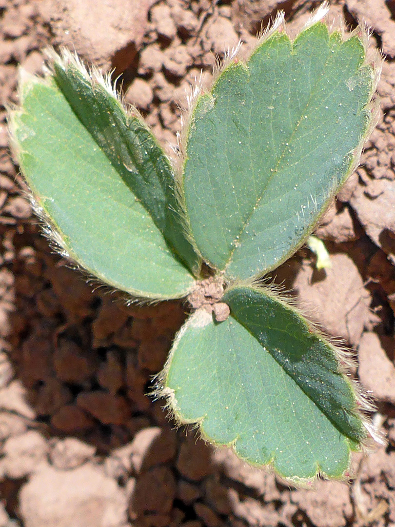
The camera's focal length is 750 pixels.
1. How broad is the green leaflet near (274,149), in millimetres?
I'd say 16 millimetres.
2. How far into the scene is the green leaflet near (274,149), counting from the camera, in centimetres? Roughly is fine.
It's 7 centimetres away.
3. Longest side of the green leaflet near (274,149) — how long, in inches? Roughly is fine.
It's about 1 inch long.
